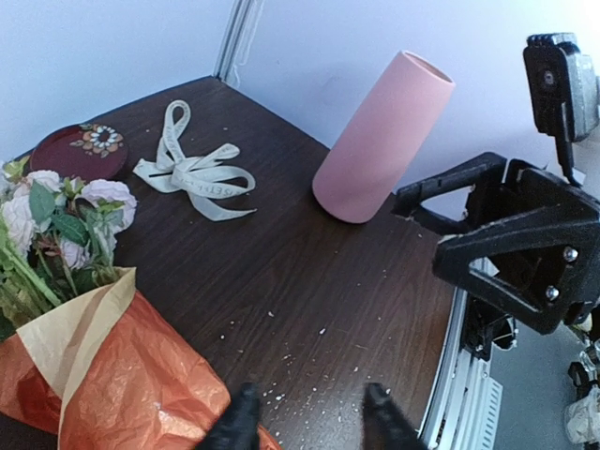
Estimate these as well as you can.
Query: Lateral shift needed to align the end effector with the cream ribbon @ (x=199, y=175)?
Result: left 6.5 inches
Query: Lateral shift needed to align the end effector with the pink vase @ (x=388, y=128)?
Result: right 4.0 inches
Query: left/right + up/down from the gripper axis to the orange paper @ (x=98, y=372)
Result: left 5.7 inches, down 2.7 inches
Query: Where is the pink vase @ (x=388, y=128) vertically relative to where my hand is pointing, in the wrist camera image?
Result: up 2.1 inches
